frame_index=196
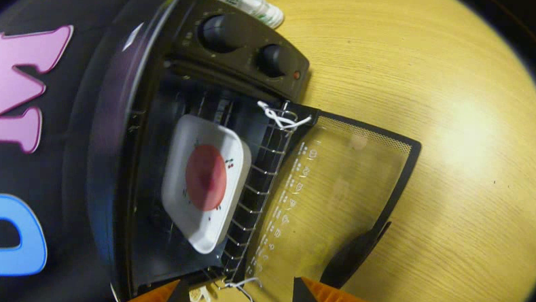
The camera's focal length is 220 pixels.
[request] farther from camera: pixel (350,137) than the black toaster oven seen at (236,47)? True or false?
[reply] true
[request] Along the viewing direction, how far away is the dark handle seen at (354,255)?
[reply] about 18.5 cm
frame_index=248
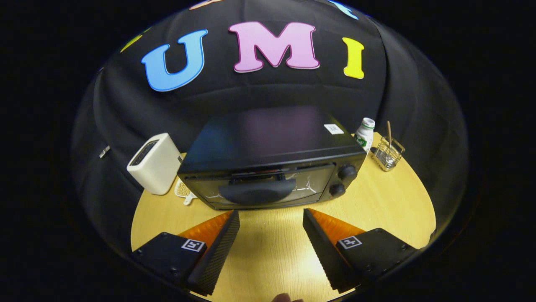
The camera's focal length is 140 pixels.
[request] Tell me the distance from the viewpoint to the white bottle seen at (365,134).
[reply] about 29.9 cm
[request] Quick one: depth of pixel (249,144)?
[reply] about 21.1 cm
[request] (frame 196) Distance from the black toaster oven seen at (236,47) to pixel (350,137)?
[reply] about 14.5 cm
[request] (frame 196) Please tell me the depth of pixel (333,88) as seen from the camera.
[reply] about 23.6 cm
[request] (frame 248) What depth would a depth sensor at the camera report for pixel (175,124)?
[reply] about 55.6 cm
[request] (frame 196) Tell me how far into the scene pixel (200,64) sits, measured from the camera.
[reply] about 15.2 cm
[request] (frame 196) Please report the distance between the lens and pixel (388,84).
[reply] about 19.9 cm
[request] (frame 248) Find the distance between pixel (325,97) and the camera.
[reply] about 59.5 cm
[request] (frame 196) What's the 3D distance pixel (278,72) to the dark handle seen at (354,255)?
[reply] about 21.8 cm
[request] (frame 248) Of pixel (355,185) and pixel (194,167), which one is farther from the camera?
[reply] pixel (355,185)
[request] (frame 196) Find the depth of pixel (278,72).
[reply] about 19.5 cm
